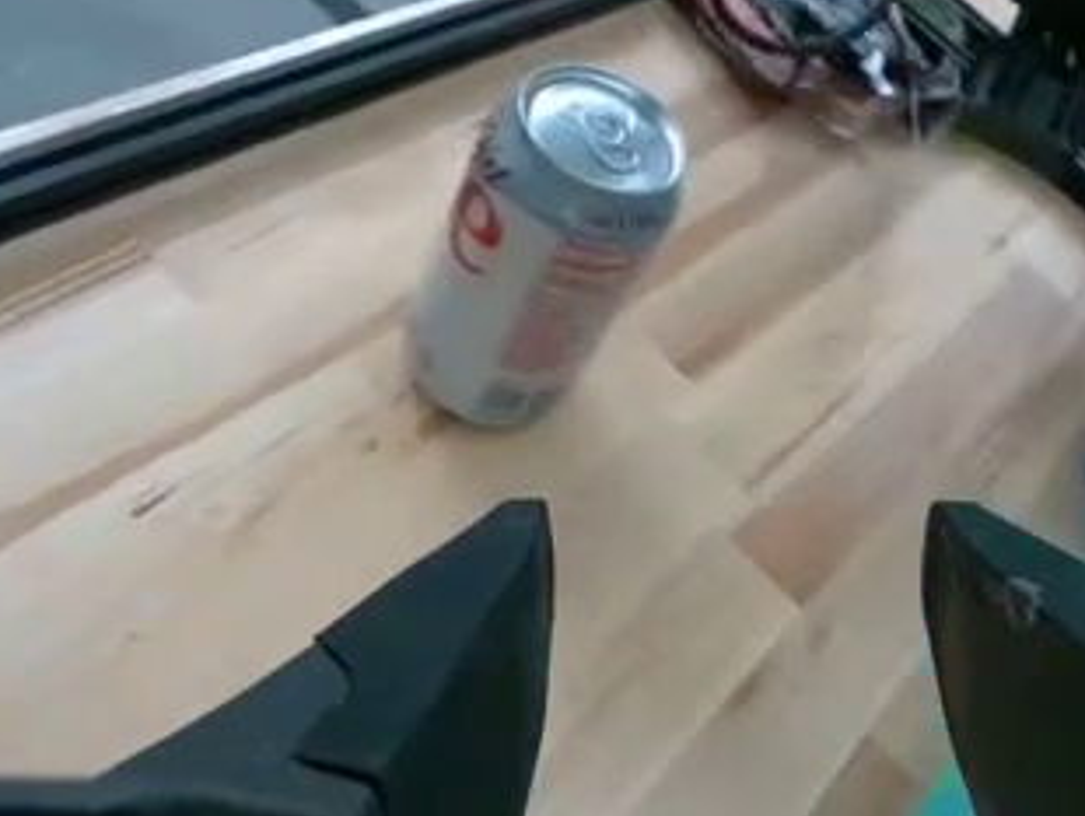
Operator: how long the can at (565, 197) is in centimeters? No need to be exact. Leave out the unit.
Robot: 13
Operator: To grasp the can at (565, 197), what opening width is needed in centimeters? No need to be exact. Leave out the unit.
Robot: 6
Operator: How far is the can at (565, 197) from where the picture was taken in centimeters? No need to be exact. Leave out the unit.
Robot: 33
